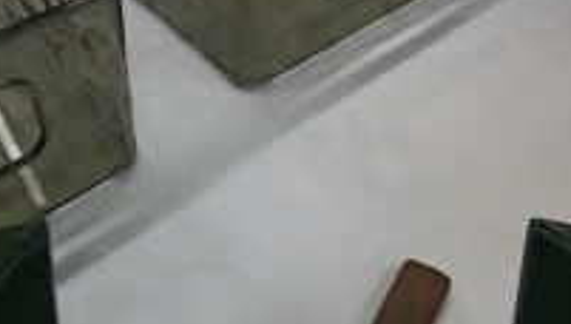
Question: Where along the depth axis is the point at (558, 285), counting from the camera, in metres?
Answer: around 0.090 m

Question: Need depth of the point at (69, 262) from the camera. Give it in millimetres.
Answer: around 194 mm

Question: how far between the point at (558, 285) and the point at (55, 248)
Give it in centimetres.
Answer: around 15.8 cm

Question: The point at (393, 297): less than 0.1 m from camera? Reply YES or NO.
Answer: NO

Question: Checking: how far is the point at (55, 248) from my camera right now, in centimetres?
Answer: around 19.7 cm

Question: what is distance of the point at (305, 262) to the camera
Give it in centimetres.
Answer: around 20.3 cm

